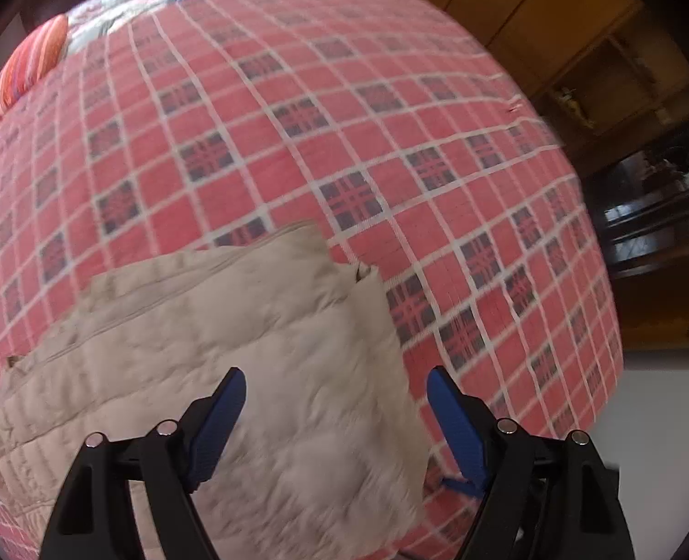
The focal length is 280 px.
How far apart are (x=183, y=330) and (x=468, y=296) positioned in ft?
0.72

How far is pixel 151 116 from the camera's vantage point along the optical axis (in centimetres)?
18.7

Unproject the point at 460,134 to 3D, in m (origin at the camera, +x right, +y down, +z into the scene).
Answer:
(0.123, -0.155, 0.252)

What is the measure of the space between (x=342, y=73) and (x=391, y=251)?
0.20 metres

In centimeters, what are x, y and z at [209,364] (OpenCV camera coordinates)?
(-8.6, 5.3, 15.9)

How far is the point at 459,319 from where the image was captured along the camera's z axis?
0.22m

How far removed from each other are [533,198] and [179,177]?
35.8 centimetres

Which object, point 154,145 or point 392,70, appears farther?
point 392,70

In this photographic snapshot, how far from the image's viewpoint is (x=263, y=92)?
21.6 centimetres

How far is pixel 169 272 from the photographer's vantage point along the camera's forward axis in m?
0.16

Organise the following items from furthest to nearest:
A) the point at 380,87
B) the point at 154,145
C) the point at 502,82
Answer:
the point at 502,82 → the point at 380,87 → the point at 154,145

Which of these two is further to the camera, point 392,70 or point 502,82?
point 502,82

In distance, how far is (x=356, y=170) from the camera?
0.22 m

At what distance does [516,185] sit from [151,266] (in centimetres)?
35.1

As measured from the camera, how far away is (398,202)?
223 mm

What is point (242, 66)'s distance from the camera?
218mm

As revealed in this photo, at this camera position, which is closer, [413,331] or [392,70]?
[413,331]

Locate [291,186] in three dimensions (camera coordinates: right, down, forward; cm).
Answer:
(-4.0, -7.2, 20.6)

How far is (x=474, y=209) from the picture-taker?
0.783 ft

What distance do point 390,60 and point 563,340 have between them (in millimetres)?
379

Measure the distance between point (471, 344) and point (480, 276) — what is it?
0.06 metres

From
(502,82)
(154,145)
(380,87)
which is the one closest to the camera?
(154,145)

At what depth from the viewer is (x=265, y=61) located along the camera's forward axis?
224mm
